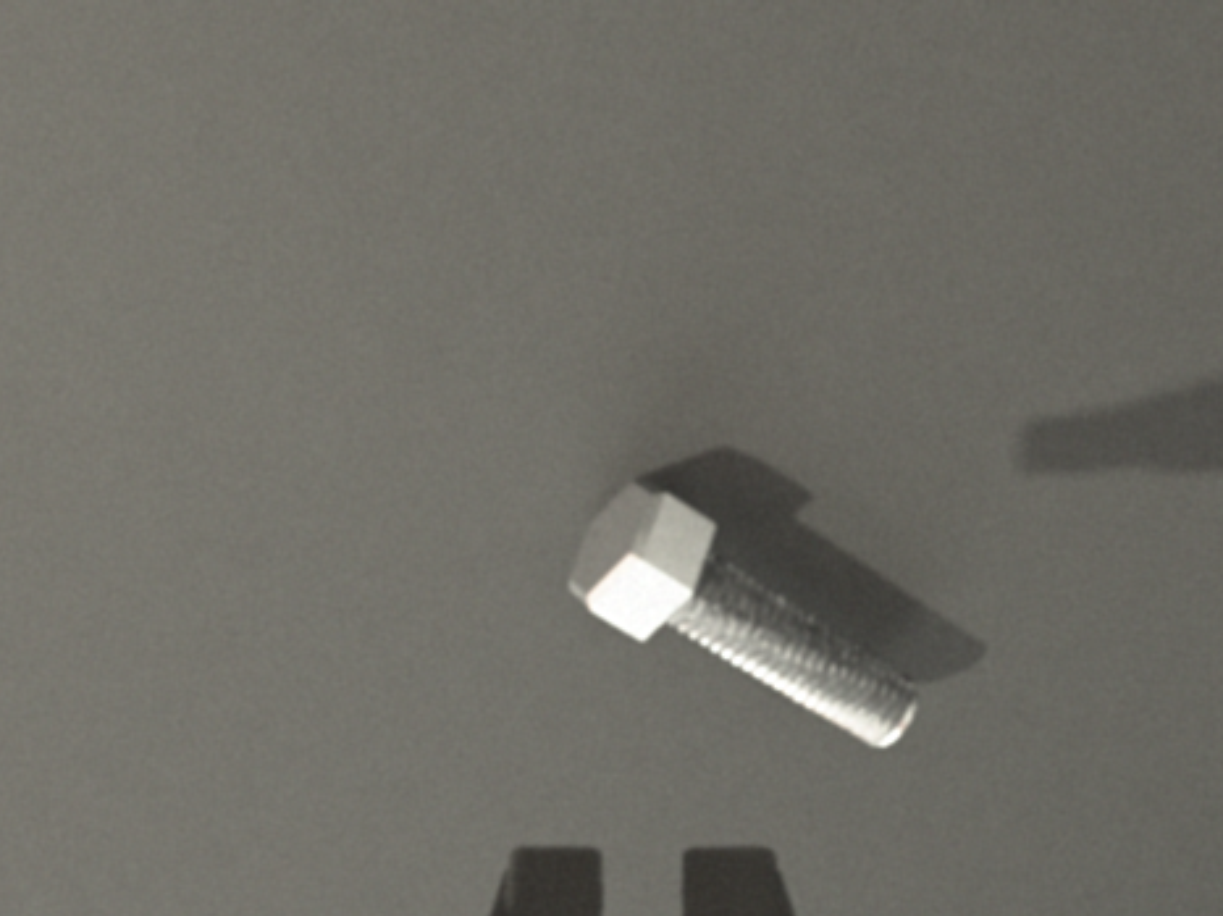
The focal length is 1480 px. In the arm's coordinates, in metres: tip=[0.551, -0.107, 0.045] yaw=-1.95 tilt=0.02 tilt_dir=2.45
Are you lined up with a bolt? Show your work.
Bolt: at (683, 583)
Spot straight below the gripper: (642, 581)
Error right in the image ≈ 0.004 m
Error up in the image ≈ 0.000 m
Image right, in the arm's axes = (cos(yaw), sin(yaw)) = (cos(-1.95), sin(-1.95)) = (-0.370, -0.929)
Image up, in the arm's axes = (-sin(yaw), cos(yaw)) = (0.929, -0.370)
Move = error right × image right + error up × image up = 0.004 × (-0.370, -0.929) + 0.000 × (0.929, -0.370) = (-0.001, -0.004) m
New position = tip + move = (0.551, -0.107) + (-0.001, -0.004) = (0.550, -0.111) m
Distance to move = √((-0.001)² + (-0.004)²) = 0.004 m
Lined up (within 0.02 m)? 0.004 < 0.02, so yes
